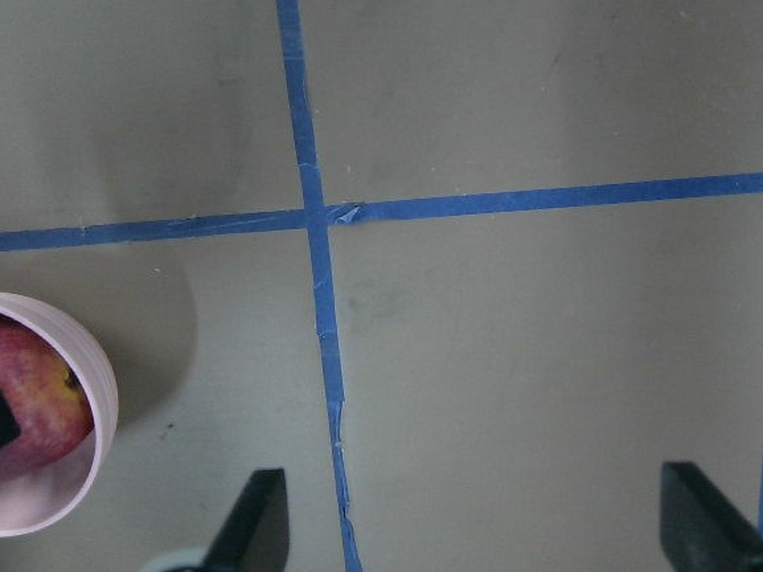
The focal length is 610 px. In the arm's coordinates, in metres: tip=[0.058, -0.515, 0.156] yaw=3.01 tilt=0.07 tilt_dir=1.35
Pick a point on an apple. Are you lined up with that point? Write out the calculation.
Apple: pixel (44, 408)
Where the gripper would land: (451, 317)
Offset right in the image ≈ -0.181 m
Offset up in the image ≈ -0.022 m
Image right, in the arm's axes = (cos(yaw), sin(yaw)) = (cos(3.01), sin(3.01)) = (-0.991, 0.131)
Image up, in the arm's axes = (-sin(yaw), cos(yaw)) = (-0.131, -0.991)
Move = offset right × image right + offset up × image up = -0.181 × (-0.991, 0.131) + (-0.022) × (-0.131, -0.991) = (0.182, -0.002) m
Goal = tip + move = (0.058, -0.515) + (0.182, -0.002) = (0.240, -0.517) m
Distance to move = √(0.182² + (-0.002)²) = 0.182 m
Lined up (within 0.02 m)? 0.182 ≥ 0.02, so no
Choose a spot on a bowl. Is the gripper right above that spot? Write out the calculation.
Bowl: pixel (41, 495)
Where the gripper would land: (451, 317)
Offset right in the image ≈ -0.204 m
Offset up in the image ≈ -0.079 m
Image right, in the arm's axes = (cos(yaw), sin(yaw)) = (cos(3.01), sin(3.01)) = (-0.991, 0.131)
Image up, in the arm's axes = (-sin(yaw), cos(yaw)) = (-0.131, -0.991)
Move = offset right × image right + offset up × image up = -0.204 × (-0.991, 0.131) + (-0.079) × (-0.131, -0.991) = (0.213, 0.052) m
Goal = tip + move = (0.058, -0.515) + (0.213, 0.052) = (0.271, -0.463) m
Distance to move = √(0.213² + 0.052²) = 0.219 m
Lined up (within 0.02 m)? 0.219 ≥ 0.02, so no
